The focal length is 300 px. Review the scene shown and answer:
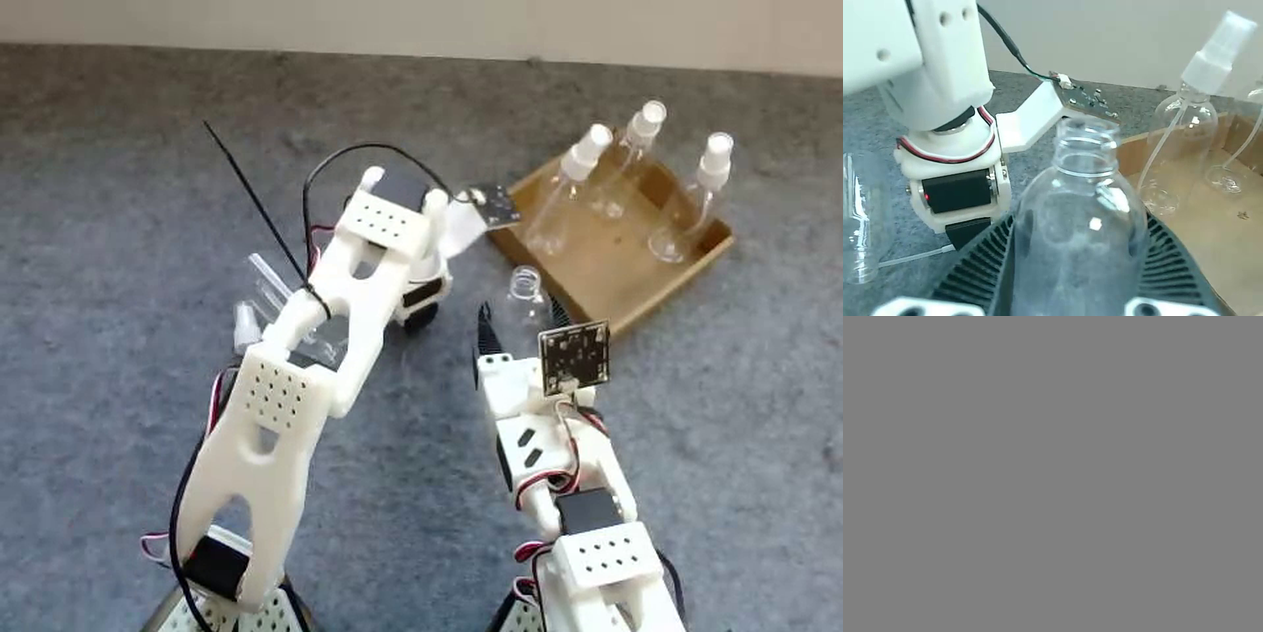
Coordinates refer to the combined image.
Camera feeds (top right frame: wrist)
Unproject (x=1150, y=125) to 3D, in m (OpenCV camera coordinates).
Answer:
(0.105, -0.039, 0.349)

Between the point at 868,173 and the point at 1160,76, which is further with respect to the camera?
the point at 1160,76

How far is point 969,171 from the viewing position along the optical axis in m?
0.143

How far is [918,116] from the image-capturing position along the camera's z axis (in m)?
0.124

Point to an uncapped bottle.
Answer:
[1079, 213]

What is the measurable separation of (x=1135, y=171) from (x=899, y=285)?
20.8 cm

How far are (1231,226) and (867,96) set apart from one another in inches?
17.70

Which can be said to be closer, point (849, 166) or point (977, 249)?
point (977, 249)

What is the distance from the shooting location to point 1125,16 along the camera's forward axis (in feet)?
1.231

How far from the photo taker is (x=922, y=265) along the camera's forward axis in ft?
0.692

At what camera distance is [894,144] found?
32.1cm

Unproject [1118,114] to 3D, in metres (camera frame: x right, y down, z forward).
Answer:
(0.071, -0.054, 0.366)

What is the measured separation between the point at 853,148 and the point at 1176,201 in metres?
0.328

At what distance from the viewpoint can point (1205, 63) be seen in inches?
6.59

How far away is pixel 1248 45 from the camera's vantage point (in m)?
0.357

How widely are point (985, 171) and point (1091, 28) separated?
12.49 inches

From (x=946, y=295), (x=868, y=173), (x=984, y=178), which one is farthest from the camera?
(x=868, y=173)

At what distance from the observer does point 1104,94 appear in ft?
1.332
